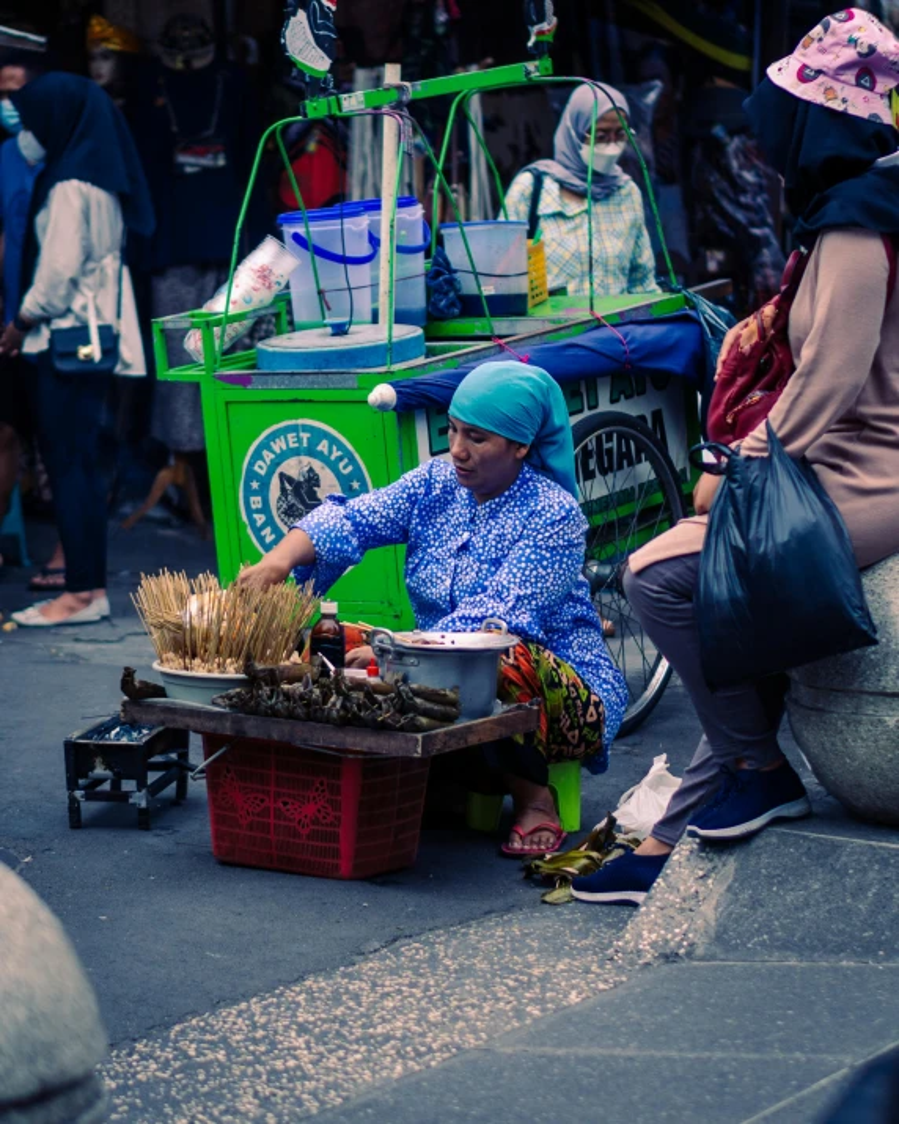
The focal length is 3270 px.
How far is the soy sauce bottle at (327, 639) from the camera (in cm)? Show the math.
Edges: (332, 601), (332, 667)
True size ≈ 17.2 cm
Apparent size = 667 - 601 = 66 px
Depth = focal length × true size / apparent size = 3270 × 17.2 / 66 = 852.2 cm
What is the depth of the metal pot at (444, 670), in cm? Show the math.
Edges: (370, 643), (518, 642)
True size ≈ 33.9 cm
Apparent size = √((518 - 370)² + (643 - 642)²) = 148 px
Depth = focal length × true size / apparent size = 3270 × 33.9 / 148 = 749.0 cm
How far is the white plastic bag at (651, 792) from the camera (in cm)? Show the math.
Edges: (669, 765), (620, 833)
True size ≈ 21.2 cm
Apparent size = √((669 - 620)² + (833 - 765)²) = 84 px
Depth = focal length × true size / apparent size = 3270 × 21.2 / 84 = 825.3 cm
